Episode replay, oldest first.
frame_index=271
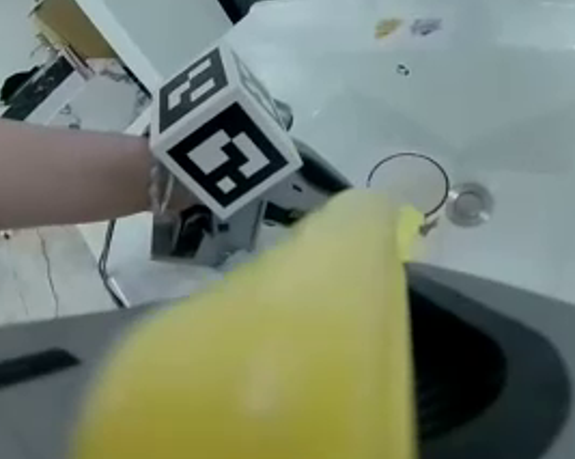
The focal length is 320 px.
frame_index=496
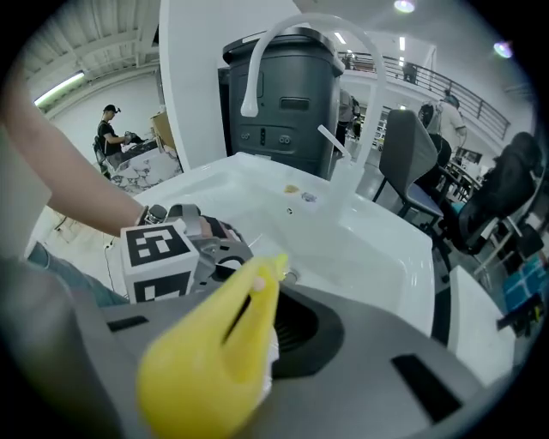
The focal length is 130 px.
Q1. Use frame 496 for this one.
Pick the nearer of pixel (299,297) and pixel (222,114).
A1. Pixel (299,297)

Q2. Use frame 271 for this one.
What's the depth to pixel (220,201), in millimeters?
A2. 204 mm

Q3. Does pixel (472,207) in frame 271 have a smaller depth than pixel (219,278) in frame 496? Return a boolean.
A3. False

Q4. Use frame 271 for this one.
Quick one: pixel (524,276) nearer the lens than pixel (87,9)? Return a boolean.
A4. True

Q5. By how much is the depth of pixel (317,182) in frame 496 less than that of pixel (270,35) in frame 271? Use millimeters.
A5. 129 mm

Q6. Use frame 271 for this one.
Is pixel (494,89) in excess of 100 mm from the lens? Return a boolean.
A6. True

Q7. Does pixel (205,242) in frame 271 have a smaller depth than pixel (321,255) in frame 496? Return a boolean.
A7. True

